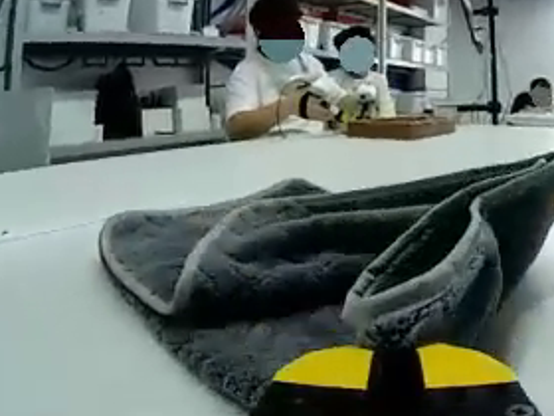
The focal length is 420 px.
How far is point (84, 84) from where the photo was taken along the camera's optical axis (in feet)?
9.17

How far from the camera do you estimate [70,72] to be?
2706 mm

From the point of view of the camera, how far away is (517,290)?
23.5 centimetres

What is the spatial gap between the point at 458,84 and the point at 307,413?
244.64 inches

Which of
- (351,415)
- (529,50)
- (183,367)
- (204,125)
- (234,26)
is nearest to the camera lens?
(351,415)

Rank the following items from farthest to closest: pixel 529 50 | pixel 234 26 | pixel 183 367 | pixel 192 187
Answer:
pixel 529 50 → pixel 234 26 → pixel 192 187 → pixel 183 367

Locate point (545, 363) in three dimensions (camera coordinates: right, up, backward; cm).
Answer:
(12.0, -7.9, -15.9)

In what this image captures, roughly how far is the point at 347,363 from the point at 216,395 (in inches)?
3.88

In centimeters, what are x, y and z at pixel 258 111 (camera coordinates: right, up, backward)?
(-8.3, 38.2, -166.9)

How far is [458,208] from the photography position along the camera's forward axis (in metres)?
0.19

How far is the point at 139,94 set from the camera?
3130mm

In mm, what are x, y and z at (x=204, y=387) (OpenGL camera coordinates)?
(-37, -82, -180)

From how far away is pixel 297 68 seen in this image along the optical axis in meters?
1.88

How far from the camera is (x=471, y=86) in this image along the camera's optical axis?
5.28m

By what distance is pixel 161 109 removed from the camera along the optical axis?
113.36 inches

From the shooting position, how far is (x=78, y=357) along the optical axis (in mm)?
200

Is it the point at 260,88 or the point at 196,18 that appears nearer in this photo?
the point at 260,88

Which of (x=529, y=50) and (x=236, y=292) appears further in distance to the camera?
(x=529, y=50)

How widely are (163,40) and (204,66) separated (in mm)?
1071

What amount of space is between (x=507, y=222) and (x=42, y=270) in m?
0.35

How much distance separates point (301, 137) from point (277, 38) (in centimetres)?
50.9

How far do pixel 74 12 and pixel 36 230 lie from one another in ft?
7.63

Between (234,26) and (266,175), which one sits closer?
(266,175)
